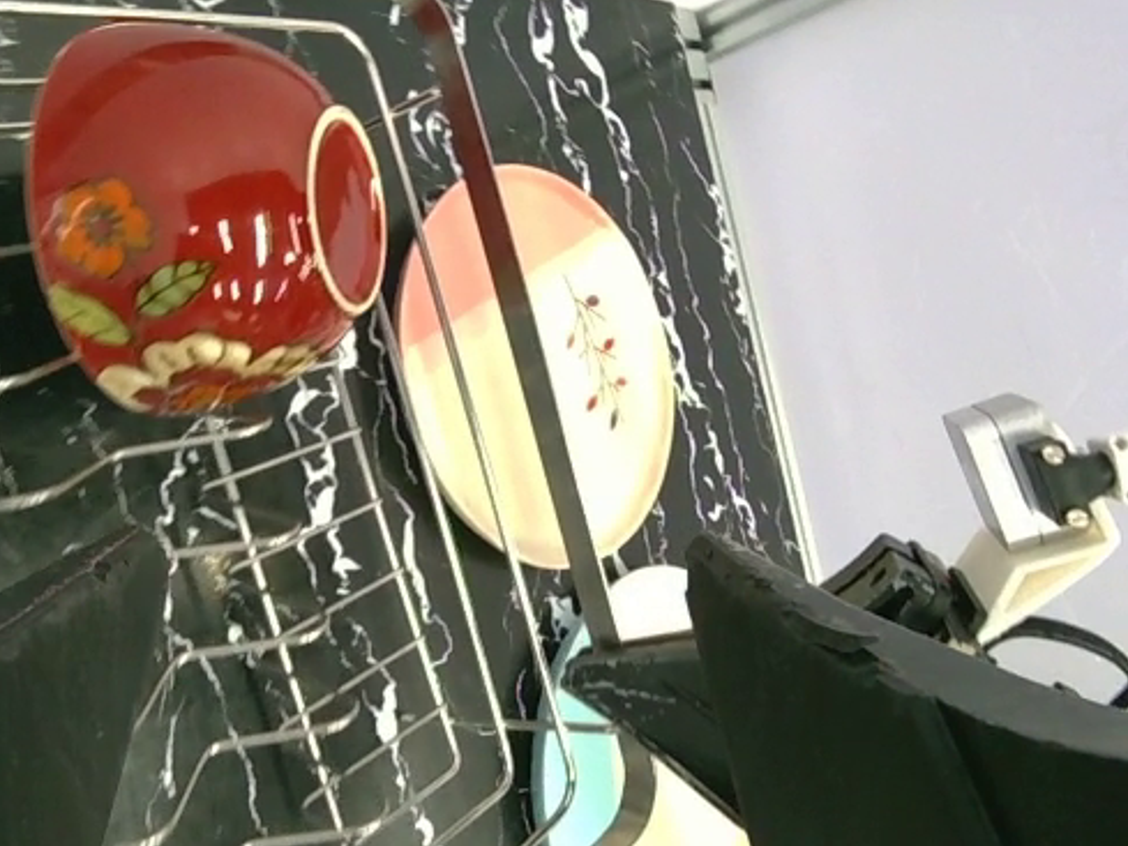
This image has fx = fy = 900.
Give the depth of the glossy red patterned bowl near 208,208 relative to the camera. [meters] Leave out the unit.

0.214

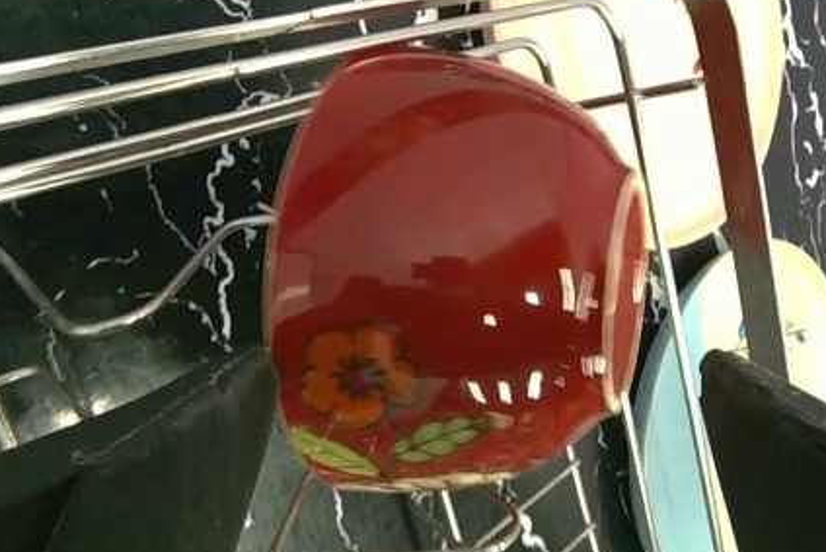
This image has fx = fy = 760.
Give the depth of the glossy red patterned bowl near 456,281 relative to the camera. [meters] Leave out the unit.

0.139

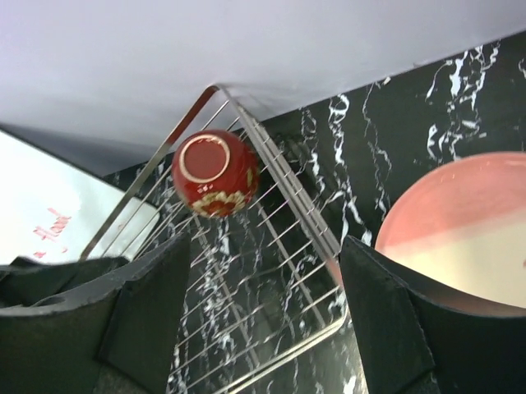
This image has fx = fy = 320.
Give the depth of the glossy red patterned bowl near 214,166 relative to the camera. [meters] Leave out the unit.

0.370

